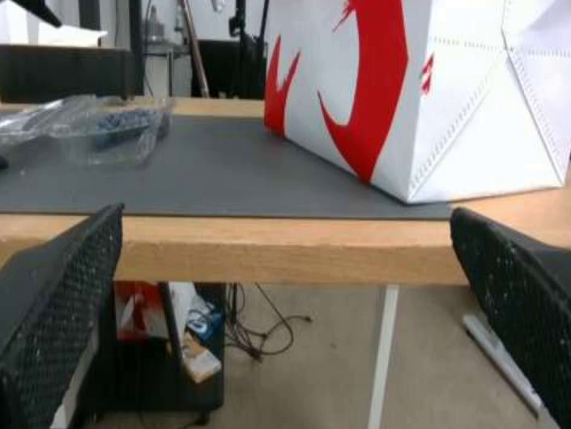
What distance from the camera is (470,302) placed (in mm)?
2019

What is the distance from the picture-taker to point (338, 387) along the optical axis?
1.446 m

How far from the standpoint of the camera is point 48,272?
0.083 m

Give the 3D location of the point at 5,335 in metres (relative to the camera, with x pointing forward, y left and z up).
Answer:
(0.069, 0.052, -0.017)

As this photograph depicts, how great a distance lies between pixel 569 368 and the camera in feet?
0.278

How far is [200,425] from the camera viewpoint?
4.016ft

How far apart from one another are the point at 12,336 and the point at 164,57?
2025 millimetres

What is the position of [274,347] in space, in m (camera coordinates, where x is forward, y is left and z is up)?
(1.571, 0.046, -0.397)

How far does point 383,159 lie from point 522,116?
0.536 feet

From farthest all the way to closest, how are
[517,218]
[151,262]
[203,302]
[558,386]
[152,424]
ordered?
1. [203,302]
2. [152,424]
3. [517,218]
4. [151,262]
5. [558,386]

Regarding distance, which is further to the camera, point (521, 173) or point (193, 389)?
point (193, 389)

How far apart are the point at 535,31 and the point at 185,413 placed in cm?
119.2

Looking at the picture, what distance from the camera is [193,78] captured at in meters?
2.834

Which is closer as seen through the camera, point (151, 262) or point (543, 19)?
point (151, 262)

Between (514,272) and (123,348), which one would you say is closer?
(514,272)

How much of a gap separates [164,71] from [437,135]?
178.0 centimetres

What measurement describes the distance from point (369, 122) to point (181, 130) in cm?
28.0

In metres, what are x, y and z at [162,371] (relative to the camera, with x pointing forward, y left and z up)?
(1.282, 0.411, -0.393)

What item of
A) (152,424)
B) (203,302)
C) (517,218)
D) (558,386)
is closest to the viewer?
(558,386)

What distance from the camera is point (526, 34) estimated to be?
1.351ft

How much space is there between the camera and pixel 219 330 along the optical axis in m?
1.458

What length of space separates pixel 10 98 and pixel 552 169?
2.838ft

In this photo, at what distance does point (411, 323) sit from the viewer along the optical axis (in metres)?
1.806
